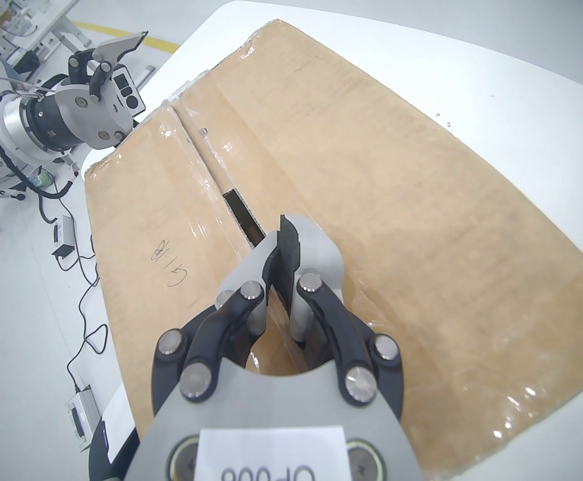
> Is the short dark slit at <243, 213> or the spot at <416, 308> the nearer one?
the spot at <416, 308>
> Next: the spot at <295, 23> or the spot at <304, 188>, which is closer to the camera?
the spot at <304, 188>
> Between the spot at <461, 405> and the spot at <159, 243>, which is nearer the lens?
the spot at <461, 405>
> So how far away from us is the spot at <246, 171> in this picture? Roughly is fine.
6 inches
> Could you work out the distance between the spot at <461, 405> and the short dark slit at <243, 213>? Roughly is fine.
6 inches
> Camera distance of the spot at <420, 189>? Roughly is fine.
4 inches
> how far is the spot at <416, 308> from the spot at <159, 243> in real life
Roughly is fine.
6 inches
